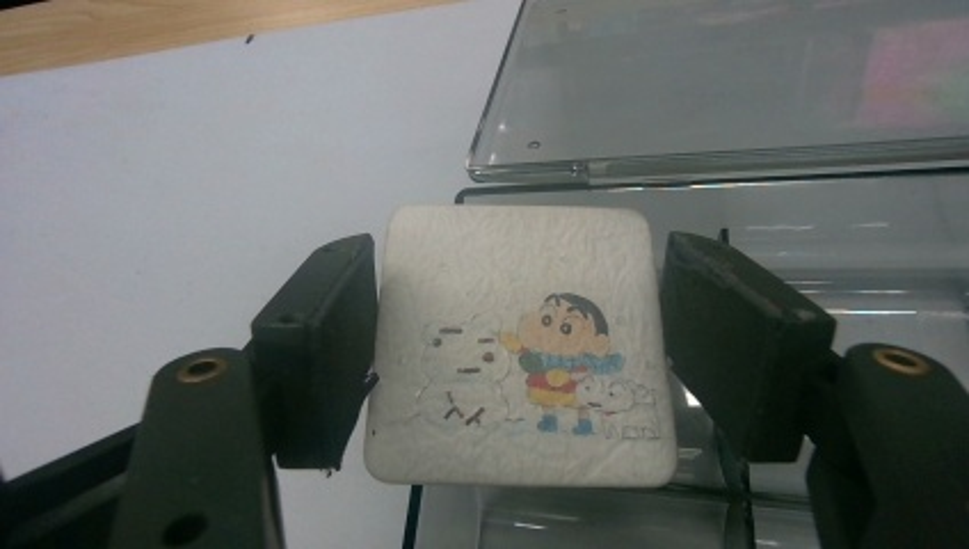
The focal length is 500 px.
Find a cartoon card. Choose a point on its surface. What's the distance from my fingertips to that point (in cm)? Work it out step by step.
Where the fingertips would meet: at (522, 312), depth ≈ 11.2 cm
Cartoon card: at (519, 396), depth ≈ 8.4 cm
Ahead = object depth - fingertip depth = 8.4 - 11.2 = -2.8 cm
Right of the fingertips ≈ -0.3 cm
Down from the fingertips ≈ 1.2 cm
Straight-line distance = √(ahead² + right² + down²) = √((-2.8)² + (-0.3)² + 1.2²) = 3.1 cm
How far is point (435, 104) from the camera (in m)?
0.197
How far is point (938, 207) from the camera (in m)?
0.133
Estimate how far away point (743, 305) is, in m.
0.074
